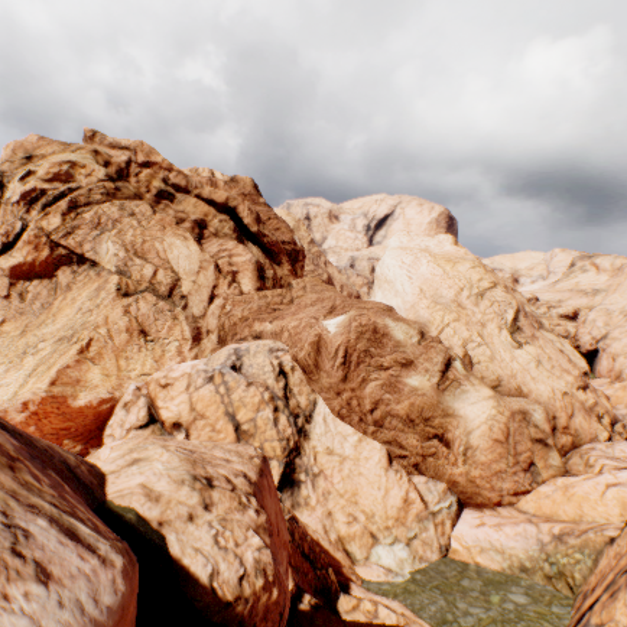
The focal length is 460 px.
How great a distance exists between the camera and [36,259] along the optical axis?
34.4m

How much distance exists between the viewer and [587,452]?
31.3 meters

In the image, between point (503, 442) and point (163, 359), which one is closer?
point (503, 442)

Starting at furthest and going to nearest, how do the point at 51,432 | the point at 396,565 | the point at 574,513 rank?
the point at 51,432 → the point at 574,513 → the point at 396,565

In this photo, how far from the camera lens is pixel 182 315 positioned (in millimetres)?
36402

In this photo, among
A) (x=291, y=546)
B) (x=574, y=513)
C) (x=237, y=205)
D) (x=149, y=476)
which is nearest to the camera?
(x=149, y=476)

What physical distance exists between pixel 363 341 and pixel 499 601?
50.8 ft

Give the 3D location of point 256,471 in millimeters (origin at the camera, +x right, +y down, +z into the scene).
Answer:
(-1288, 3504, 10178)

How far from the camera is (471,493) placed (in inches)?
1163

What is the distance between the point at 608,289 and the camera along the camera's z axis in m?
77.7

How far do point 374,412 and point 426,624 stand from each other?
12.1 m

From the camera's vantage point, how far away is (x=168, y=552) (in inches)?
262

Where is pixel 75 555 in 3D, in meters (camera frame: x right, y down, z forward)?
(-2.01, 2.03, 3.78)

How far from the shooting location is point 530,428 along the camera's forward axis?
31212 mm

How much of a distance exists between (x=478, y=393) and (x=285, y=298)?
55.6 ft

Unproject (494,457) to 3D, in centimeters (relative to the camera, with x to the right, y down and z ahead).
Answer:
(1116, 890, 2919)

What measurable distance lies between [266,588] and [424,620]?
1696cm

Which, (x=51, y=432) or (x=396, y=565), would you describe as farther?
(x=51, y=432)

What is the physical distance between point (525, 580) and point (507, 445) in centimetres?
749

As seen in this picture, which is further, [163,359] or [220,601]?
[163,359]

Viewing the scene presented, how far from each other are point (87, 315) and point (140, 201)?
37.7 feet

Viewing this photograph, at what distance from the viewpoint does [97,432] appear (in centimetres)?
3198

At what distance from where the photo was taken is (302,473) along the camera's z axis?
27.6 metres
